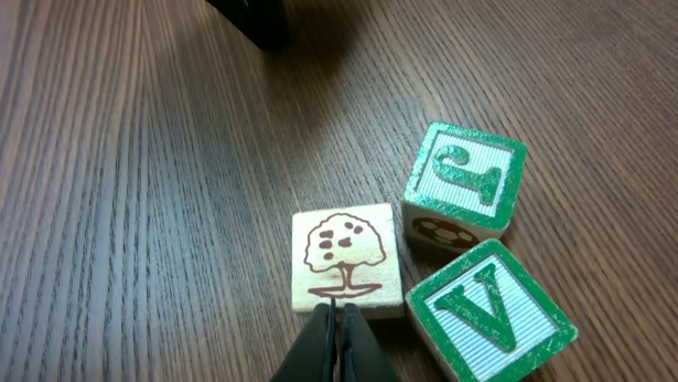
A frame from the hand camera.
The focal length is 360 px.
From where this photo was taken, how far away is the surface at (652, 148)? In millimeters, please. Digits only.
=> 127
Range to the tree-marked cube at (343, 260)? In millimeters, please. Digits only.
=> 99
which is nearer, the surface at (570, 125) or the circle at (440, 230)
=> circle at (440, 230)
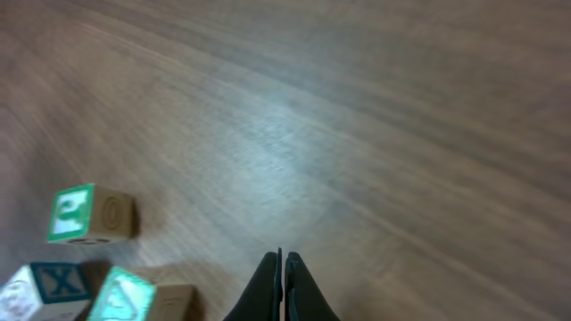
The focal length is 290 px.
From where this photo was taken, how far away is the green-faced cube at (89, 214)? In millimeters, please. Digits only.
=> 157
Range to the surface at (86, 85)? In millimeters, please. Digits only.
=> 248
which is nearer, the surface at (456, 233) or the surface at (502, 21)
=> surface at (456, 233)
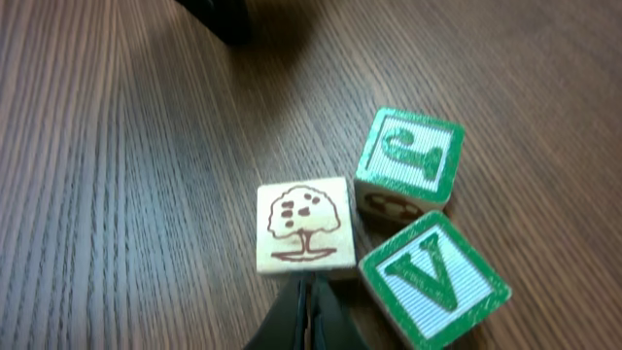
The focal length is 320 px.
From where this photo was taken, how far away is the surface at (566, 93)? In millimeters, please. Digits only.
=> 133
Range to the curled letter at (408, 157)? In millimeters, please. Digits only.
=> 102
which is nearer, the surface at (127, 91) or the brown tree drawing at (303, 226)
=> brown tree drawing at (303, 226)
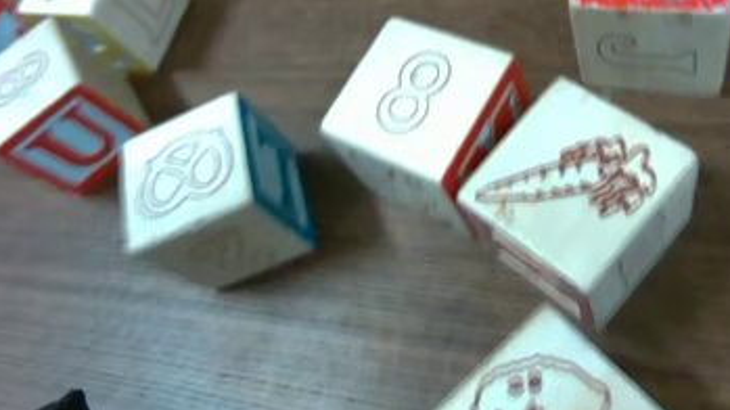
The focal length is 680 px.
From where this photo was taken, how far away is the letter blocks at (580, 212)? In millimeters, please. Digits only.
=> 114
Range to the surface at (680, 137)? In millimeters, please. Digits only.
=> 140
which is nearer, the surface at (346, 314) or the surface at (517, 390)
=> surface at (517, 390)
